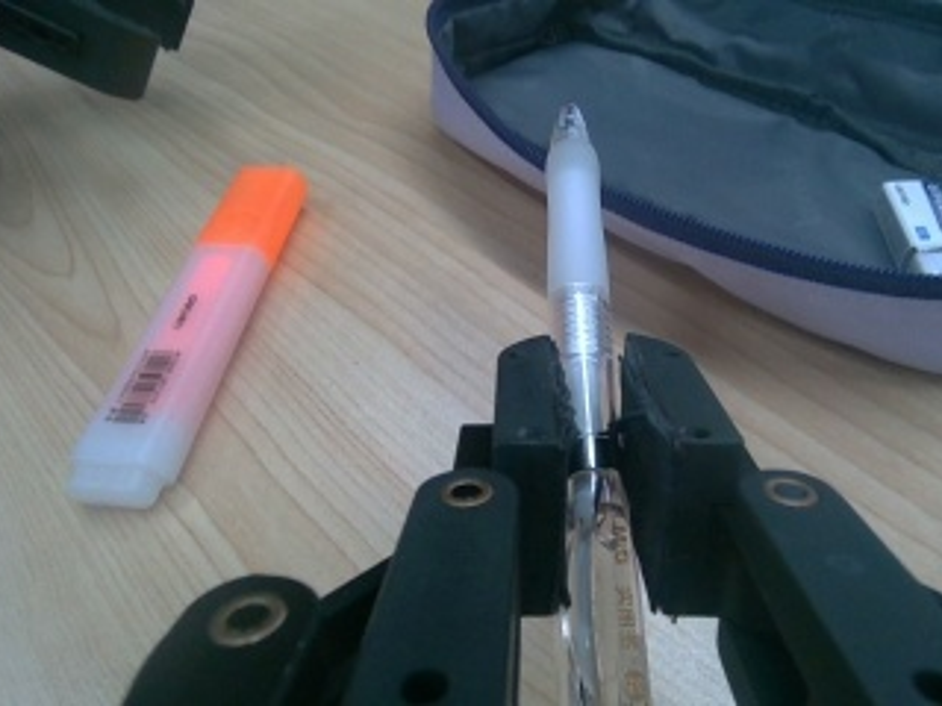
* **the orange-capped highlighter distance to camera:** 17.4cm
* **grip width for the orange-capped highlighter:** 2.5cm
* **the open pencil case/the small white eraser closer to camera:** The small white eraser
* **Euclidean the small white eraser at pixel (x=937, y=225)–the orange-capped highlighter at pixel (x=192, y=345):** 21.6cm
